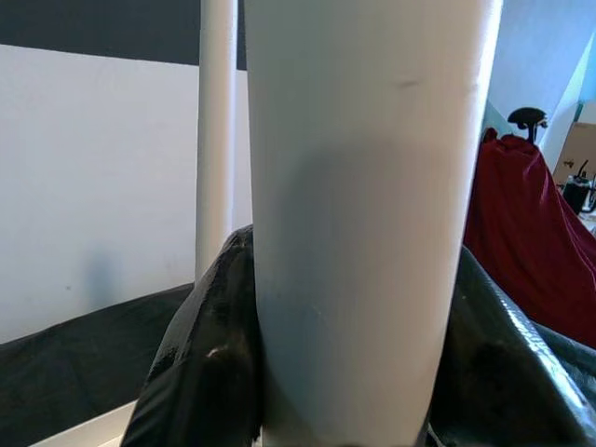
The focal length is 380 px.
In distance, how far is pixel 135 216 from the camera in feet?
1.763

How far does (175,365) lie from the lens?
55mm

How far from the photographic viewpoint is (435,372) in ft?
0.201

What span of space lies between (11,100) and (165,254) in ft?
0.911

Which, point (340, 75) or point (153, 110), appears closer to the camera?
point (340, 75)

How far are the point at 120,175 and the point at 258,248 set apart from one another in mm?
509

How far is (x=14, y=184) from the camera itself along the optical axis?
421 millimetres

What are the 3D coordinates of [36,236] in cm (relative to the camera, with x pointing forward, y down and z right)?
(45.1, 1.6, -32.0)

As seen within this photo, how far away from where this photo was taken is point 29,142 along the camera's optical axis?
0.421 meters

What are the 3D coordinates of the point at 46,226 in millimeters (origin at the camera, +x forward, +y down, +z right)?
(456, 4, -312)

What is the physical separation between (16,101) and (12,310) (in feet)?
0.796

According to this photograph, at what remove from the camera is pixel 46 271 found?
0.466 m

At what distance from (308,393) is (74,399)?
465 millimetres

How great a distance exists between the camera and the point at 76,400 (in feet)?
1.347

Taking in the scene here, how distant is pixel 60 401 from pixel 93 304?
13.9 cm

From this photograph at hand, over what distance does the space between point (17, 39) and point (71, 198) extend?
179 millimetres

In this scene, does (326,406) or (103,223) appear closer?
(326,406)

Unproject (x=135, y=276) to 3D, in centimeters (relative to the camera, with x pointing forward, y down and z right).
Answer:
(55.8, 7.9, -24.8)

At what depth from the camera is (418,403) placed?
60 mm

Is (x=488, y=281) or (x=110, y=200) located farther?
(x=110, y=200)

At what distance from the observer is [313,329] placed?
0.186 feet
